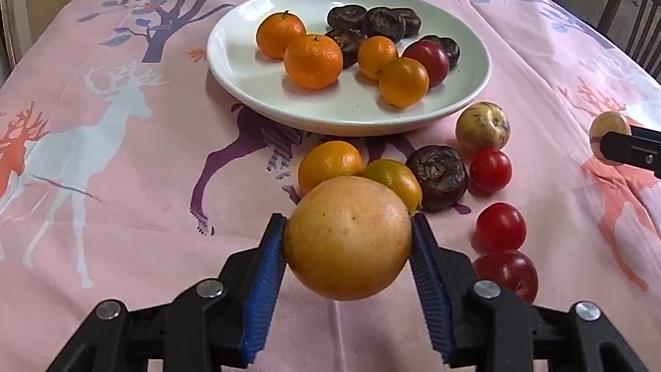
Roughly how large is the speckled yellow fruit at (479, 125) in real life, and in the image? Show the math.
Real span ≈ 3.3 cm
Edge pixels: (470, 105), (490, 149)
Span in pixels = sqrt((490 - 470)^2 + (149 - 105)^2) = 48 px
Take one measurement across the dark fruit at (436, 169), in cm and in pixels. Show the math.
Real span ≈ 4.2 cm
Edge pixels: (428, 145), (450, 207)
Span in pixels = sqrt((450 - 428)^2 + (207 - 145)^2) = 66 px
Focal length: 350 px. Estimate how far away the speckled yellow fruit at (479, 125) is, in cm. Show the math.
Depth = focal length * real span / span in pixels = 350 * 3.3 / 48 = 24.1 cm
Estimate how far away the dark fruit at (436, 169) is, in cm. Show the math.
Depth = focal length * real span / span in pixels = 350 * 4.2 / 66 = 22.3 cm
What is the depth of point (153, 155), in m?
0.225
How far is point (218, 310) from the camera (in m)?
0.069
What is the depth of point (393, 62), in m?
0.259
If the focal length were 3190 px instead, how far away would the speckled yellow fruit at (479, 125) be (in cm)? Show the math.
Depth = focal length * real span / span in pixels = 3190 * 3.3 / 48 = 219.3 cm
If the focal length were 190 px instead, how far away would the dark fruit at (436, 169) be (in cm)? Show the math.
Depth = focal length * real span / span in pixels = 190 * 4.2 / 66 = 12.1 cm
